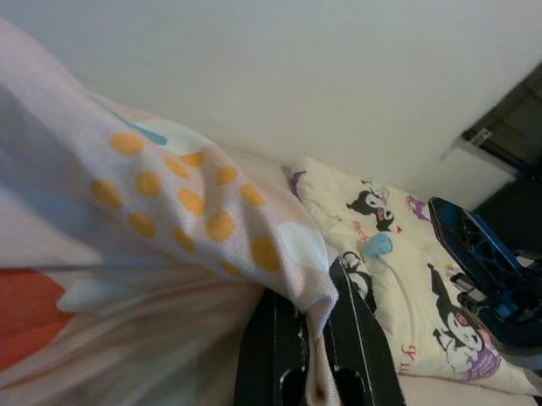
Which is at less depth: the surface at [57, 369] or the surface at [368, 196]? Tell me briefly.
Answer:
The surface at [57, 369].
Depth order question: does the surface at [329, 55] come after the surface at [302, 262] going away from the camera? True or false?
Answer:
True.
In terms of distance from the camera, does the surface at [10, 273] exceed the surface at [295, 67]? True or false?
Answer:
False.
